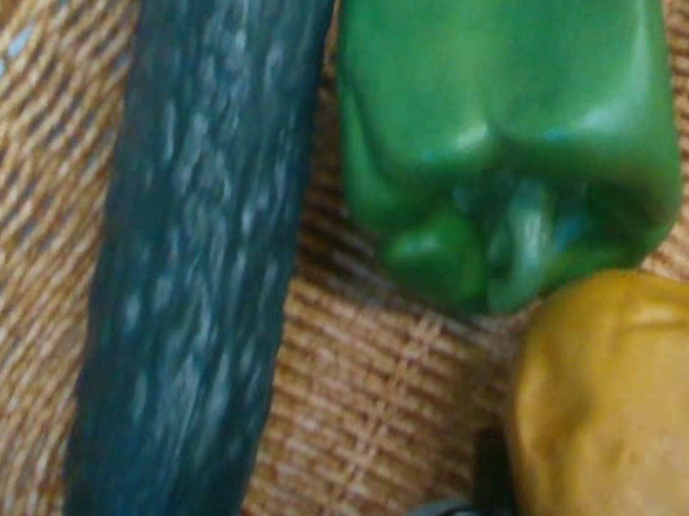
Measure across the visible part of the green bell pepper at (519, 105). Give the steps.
Real size ≈ 6.0 cm
Opposite edges: (341, 117), (672, 95)
Size in pixels = √((672 - 341)² + (117 - 95)²) = 332 px
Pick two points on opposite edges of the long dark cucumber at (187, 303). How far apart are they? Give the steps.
Real size ≈ 3.5 cm
Opposite edges: (92, 287), (283, 320)
Size in pixels = √((283 - 92)² + (320 - 287)²) = 194 px
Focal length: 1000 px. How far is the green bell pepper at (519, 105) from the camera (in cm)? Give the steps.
Distance = focal length × real size / size in pixels = 1000 × 6.0 / 332 = 18.1 cm
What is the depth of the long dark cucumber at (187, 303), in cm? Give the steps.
Distance = focal length × real size / size in pixels = 1000 × 3.5 / 194 = 18.0 cm
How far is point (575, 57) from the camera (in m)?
0.177
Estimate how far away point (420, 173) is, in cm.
17.7
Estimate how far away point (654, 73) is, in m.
0.178
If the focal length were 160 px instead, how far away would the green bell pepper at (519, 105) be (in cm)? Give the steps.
Distance = focal length × real size / size in pixels = 160 × 6.0 / 332 = 2.9 cm
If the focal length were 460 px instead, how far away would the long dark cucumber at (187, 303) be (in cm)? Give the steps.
Distance = focal length × real size / size in pixels = 460 × 3.5 / 194 = 8.3 cm
